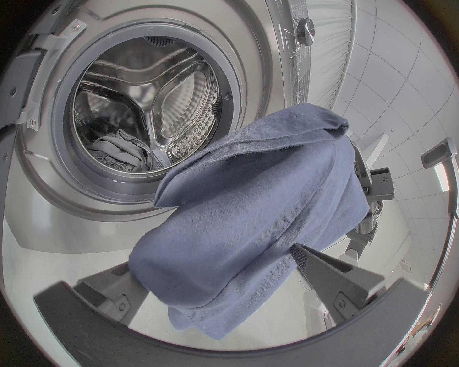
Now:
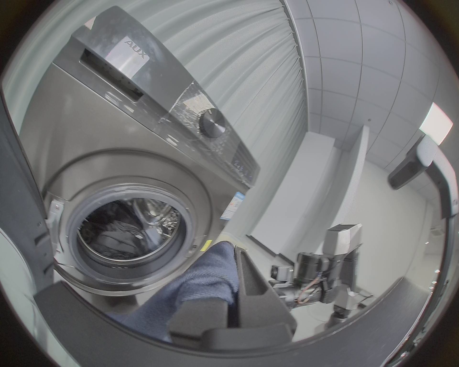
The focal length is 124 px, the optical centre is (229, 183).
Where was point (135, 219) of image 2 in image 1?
[144, 135]
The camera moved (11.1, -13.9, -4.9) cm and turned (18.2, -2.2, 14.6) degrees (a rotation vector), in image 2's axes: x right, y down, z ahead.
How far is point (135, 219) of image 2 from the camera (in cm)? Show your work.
Match in image 1: (144, 135)
Lens distortion: too large to triangulate
Depth by eye ≈ 48.4 cm
